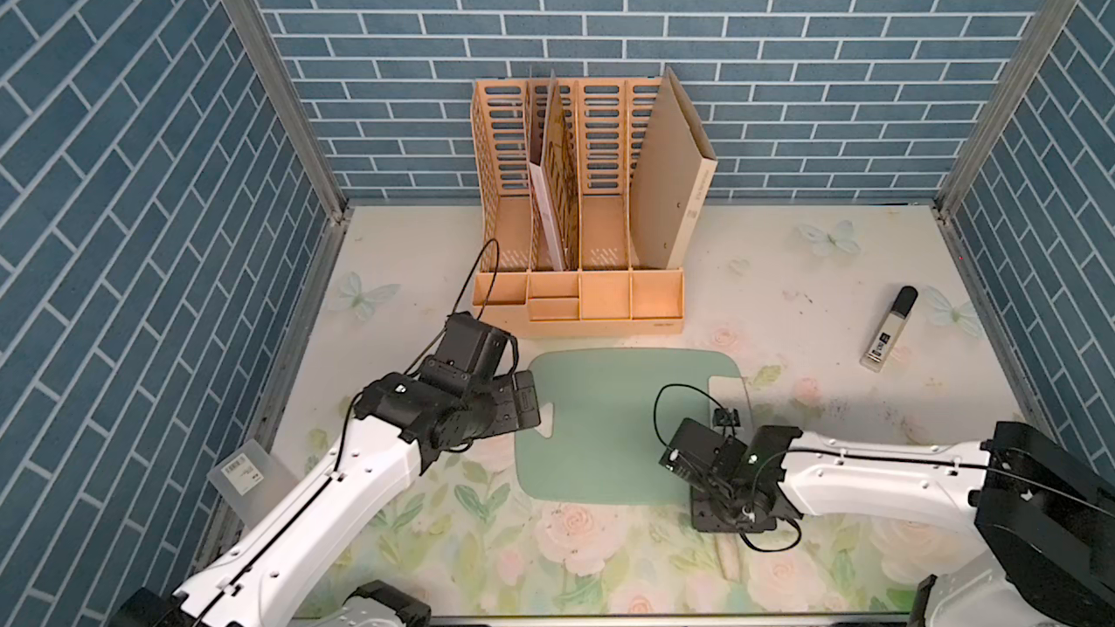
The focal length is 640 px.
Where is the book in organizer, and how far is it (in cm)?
(552, 181), 91.1 cm
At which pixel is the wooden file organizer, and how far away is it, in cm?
(554, 193), 92.4 cm
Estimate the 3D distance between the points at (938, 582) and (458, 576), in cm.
55.8
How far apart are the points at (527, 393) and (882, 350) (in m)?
0.569
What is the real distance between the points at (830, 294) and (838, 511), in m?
0.580
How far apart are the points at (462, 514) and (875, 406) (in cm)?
61.7
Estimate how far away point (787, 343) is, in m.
1.039
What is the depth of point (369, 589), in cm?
66.8
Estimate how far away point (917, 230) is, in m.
1.214
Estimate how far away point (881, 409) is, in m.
0.967
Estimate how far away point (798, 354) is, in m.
1.025
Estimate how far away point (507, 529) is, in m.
0.851
